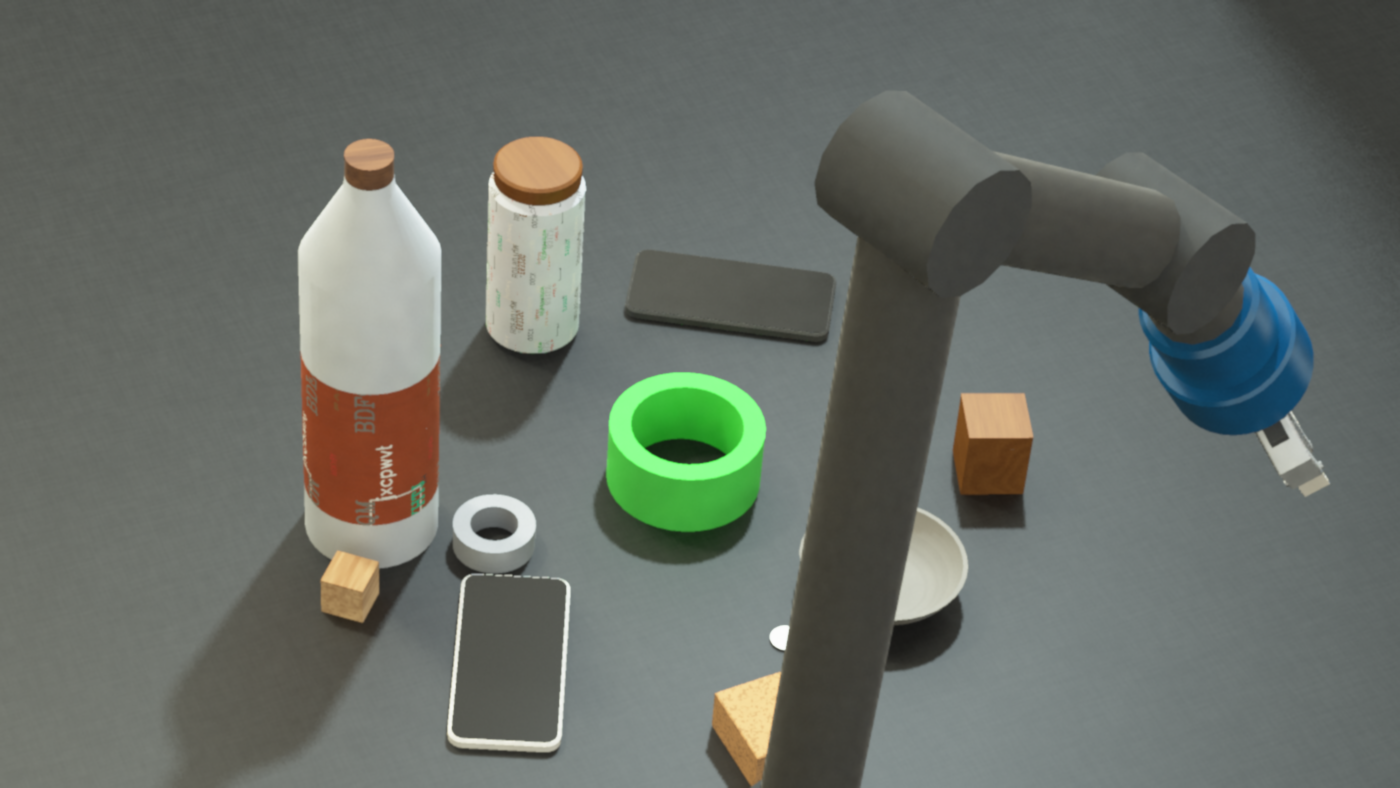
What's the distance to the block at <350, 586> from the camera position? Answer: 2.15 m.
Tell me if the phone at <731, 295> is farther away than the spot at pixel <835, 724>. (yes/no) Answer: Yes.
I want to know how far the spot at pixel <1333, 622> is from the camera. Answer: 2.22 m.
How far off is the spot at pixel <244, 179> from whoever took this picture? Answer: 2.48 m.
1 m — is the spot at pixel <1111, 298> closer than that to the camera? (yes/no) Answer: No.
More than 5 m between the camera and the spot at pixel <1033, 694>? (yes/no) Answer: No.
